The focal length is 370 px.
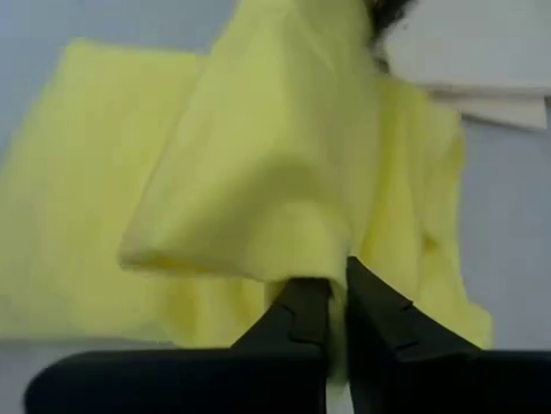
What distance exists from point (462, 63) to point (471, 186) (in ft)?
0.328

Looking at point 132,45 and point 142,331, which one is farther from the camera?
point 132,45

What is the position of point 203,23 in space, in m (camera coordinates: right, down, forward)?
(-0.057, -0.148, 0.307)

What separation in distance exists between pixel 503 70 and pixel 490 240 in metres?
0.146

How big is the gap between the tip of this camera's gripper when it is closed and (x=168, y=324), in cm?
12.9

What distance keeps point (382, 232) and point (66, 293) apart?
0.175m

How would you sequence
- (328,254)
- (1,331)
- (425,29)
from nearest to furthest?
1. (328,254)
2. (1,331)
3. (425,29)

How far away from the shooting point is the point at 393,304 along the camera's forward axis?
0.238 feet

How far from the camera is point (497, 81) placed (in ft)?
0.939

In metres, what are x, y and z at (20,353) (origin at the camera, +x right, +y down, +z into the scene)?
(-0.131, 0.076, 0.202)

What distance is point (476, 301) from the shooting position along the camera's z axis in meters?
0.232

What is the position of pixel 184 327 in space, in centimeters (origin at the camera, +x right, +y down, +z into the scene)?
(-4.8, 6.4, 20.3)

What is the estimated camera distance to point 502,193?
27.2 cm

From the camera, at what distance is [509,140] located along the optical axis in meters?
0.293

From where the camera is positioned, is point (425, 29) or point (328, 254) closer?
point (328, 254)

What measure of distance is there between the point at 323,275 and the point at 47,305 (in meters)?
0.178

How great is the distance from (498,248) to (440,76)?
0.137 metres

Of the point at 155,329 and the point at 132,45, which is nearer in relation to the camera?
the point at 155,329

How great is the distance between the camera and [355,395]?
3.26 inches

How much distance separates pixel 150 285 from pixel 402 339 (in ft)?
0.574

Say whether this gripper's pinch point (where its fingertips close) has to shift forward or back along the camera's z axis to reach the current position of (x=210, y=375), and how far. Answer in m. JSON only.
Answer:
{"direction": "back", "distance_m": 0.072}

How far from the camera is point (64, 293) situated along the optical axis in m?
0.207

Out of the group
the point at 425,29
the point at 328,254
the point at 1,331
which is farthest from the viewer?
the point at 425,29

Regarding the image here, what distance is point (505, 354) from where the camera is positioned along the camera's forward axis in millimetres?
34

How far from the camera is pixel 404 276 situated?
0.657ft

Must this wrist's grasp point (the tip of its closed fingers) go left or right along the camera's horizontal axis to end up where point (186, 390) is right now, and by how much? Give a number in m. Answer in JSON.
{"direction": "left", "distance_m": 0.028}

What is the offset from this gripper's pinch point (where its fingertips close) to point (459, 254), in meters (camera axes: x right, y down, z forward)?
(0.106, 0.013, 0.135)
